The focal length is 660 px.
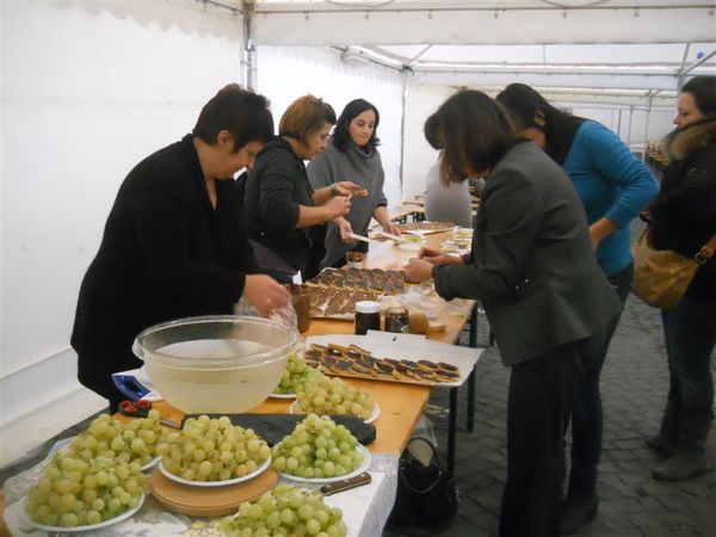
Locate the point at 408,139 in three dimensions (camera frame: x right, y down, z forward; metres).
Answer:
(0.76, -1.94, 9.82)

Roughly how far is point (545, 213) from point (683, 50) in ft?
22.0

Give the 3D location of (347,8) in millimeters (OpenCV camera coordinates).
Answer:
(-69, -1772, 4473)

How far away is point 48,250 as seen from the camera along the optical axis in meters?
3.12

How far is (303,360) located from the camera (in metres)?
1.84

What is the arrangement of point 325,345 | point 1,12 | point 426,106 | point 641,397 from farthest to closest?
point 426,106 → point 641,397 → point 1,12 → point 325,345

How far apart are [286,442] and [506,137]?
1043mm

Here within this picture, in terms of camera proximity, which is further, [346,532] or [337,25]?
[337,25]

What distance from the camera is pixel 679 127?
2.75 meters

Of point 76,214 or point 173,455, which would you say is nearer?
point 173,455

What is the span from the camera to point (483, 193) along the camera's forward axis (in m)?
1.81

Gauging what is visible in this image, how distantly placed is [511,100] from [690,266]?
1105 mm

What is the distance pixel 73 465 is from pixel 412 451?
156 centimetres

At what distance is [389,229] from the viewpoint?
13.9 feet

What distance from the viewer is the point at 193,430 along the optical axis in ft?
3.99

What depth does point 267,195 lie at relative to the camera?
2.74 metres

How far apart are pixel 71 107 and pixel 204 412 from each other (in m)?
2.21

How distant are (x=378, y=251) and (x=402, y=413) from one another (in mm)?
2366

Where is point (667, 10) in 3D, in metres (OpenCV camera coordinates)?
(1.93, -1.61, 4.09)

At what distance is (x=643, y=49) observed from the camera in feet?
24.8

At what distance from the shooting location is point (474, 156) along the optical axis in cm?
182

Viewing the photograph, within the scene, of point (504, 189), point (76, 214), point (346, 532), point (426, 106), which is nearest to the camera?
point (346, 532)

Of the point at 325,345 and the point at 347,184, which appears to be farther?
the point at 347,184
